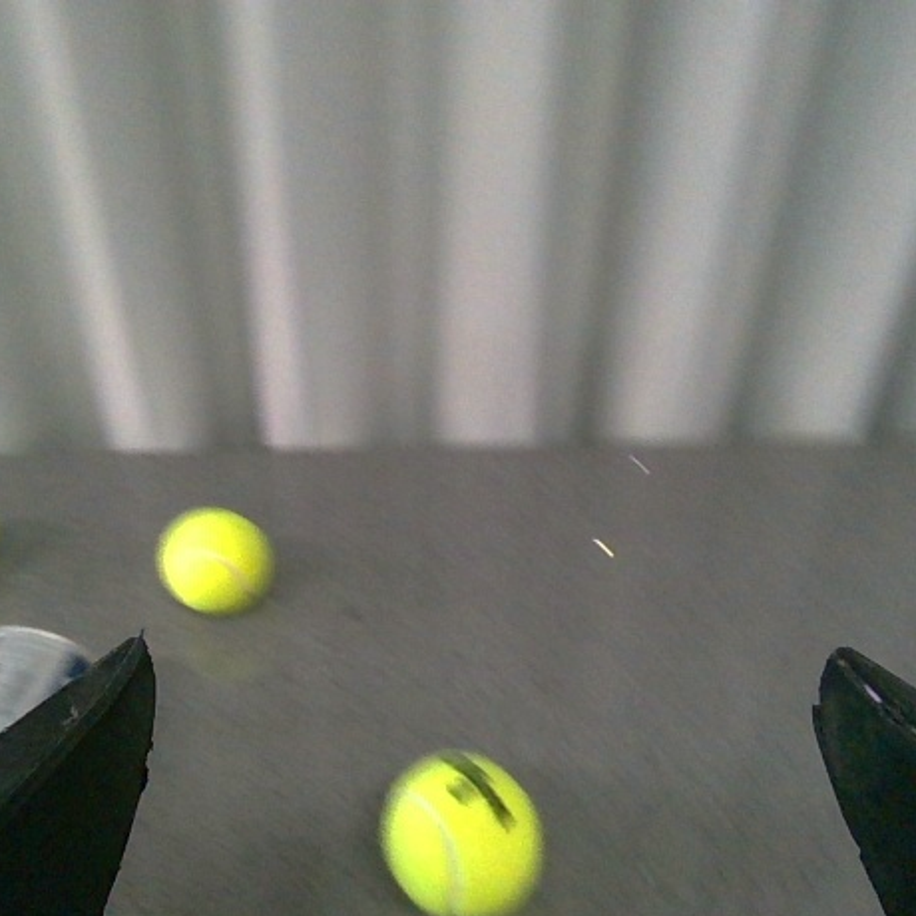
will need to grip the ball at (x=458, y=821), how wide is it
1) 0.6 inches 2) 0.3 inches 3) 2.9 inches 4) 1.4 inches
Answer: 3
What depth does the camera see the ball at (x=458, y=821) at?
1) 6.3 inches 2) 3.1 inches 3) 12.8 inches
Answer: 3
